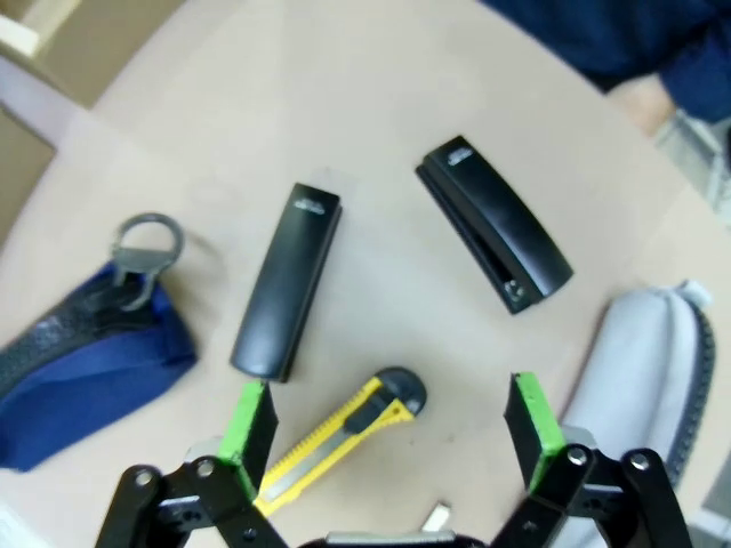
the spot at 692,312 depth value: 21.3 cm
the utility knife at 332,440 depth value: 25.0 cm
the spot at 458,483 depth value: 25.9 cm
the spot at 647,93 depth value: 31.8 cm
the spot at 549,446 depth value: 9.5 cm
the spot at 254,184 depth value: 26.3 cm
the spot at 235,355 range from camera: 21.8 cm
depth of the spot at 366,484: 25.4 cm
